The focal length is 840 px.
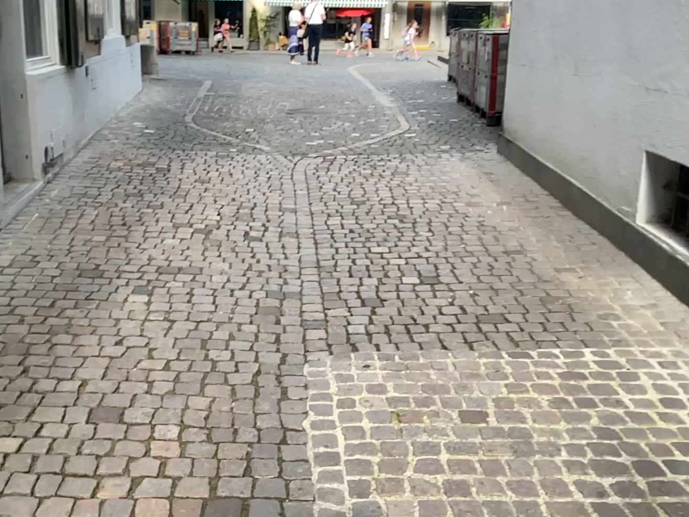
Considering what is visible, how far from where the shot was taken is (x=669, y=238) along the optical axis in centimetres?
410

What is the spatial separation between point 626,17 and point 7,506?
12.7 ft

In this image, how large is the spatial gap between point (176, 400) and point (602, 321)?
1863mm

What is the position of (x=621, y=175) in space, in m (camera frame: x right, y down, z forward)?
(1.49, -0.45, 4.57)

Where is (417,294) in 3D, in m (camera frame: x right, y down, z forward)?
(0.34, 0.17, 3.96)

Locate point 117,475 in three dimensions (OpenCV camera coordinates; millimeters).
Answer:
(-663, 633, 2439)

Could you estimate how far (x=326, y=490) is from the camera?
7.98 feet

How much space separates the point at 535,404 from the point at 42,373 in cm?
175

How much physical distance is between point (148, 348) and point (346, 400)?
2.78ft

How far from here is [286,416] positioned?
111 inches

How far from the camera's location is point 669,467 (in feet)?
8.51

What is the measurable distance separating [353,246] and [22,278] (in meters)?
1.74

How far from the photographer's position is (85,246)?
4.39 meters

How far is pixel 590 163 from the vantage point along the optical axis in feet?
16.5

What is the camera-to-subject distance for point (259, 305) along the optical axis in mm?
3761

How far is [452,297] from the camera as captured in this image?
391cm

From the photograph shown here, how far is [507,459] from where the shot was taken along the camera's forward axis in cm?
261
